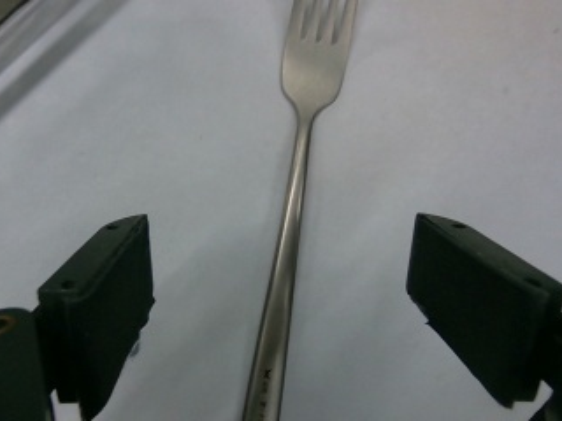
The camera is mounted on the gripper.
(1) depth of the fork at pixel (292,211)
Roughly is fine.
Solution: around 0.14 meters
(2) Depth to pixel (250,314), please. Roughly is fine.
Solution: around 0.13 meters
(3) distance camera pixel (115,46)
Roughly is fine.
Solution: around 0.14 meters
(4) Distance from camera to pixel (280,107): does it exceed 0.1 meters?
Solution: yes
